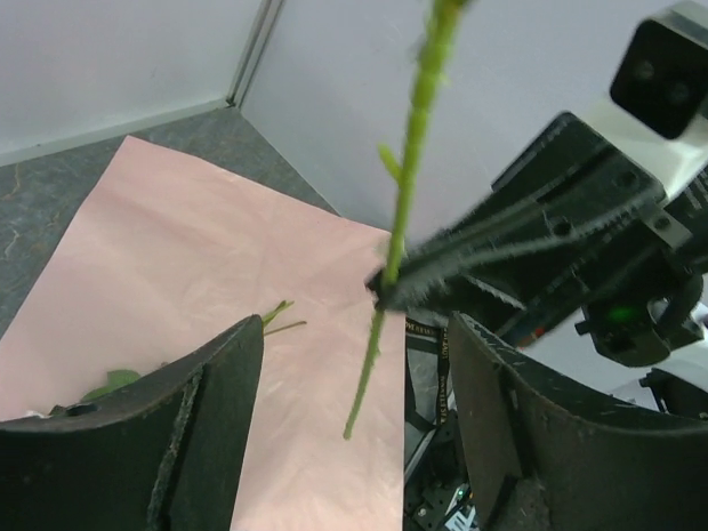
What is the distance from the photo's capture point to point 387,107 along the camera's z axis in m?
0.797

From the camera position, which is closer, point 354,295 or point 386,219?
point 354,295

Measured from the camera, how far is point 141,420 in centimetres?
6.7

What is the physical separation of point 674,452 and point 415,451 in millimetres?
703

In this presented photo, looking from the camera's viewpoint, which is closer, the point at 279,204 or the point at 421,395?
the point at 421,395

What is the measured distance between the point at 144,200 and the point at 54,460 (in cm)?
72.2

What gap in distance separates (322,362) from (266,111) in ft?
1.840

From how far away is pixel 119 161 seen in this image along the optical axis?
28.03 inches

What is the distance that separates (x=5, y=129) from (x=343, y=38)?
21.01 inches

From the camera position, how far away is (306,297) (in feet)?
2.454

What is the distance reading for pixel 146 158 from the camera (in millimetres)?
743

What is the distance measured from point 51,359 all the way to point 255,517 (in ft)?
0.989

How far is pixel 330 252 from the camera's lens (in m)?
0.831

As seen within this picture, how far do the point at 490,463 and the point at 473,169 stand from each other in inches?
28.30

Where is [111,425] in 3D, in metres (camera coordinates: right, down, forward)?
(-0.034, 0.022, 0.062)

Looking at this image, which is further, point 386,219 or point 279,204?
point 386,219

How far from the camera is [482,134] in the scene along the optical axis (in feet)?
2.389

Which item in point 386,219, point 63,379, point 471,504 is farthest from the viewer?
point 386,219

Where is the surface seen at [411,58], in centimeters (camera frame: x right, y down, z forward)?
(9.5, -34.2, 73.5)

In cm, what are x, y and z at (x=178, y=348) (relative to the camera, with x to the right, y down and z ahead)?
(-23.3, 11.1, 59.5)

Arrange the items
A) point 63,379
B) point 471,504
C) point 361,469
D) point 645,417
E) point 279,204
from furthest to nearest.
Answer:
point 279,204 > point 471,504 > point 361,469 > point 63,379 > point 645,417

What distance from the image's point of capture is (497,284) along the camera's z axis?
0.198m

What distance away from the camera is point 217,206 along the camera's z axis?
2.492 ft
